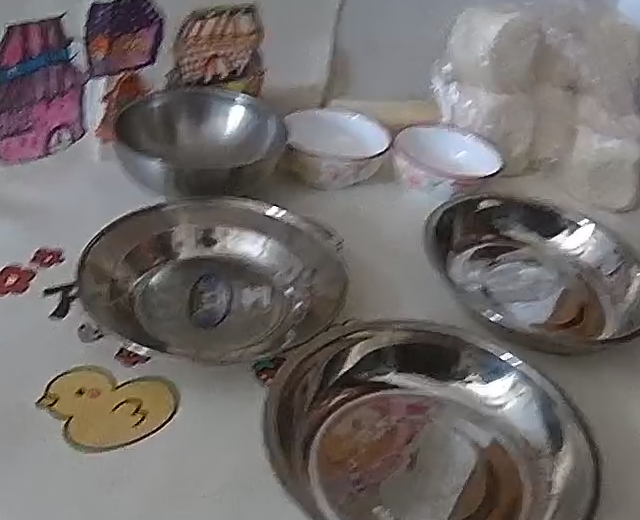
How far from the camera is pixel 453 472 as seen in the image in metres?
0.359

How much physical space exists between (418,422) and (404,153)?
0.824ft

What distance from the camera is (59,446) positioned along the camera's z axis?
0.343 metres

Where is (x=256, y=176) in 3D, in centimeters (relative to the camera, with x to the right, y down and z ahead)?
(-4.3, -5.8, 50.9)

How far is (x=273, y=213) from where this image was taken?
0.494m

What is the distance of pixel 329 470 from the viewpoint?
34.6cm

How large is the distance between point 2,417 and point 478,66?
44.0 cm

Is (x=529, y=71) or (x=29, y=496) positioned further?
(x=529, y=71)

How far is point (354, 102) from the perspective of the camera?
0.661 m

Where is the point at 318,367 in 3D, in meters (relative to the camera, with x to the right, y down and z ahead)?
(-0.001, 0.054, 0.377)

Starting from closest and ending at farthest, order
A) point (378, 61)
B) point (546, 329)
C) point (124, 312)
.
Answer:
point (124, 312)
point (546, 329)
point (378, 61)

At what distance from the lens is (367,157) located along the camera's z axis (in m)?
0.551

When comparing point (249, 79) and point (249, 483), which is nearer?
point (249, 483)

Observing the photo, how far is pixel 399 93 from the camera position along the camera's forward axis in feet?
2.247

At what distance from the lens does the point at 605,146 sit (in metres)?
0.584

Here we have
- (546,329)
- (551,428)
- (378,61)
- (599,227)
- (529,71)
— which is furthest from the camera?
(378,61)

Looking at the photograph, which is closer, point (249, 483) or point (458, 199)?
point (249, 483)

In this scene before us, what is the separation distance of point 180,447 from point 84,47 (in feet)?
1.041

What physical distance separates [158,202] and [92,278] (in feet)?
0.405

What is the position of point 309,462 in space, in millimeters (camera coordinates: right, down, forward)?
(-6, 95, 345)

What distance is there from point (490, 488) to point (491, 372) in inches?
2.79

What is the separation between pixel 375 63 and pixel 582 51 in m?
0.181

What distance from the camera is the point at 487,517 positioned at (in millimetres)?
337
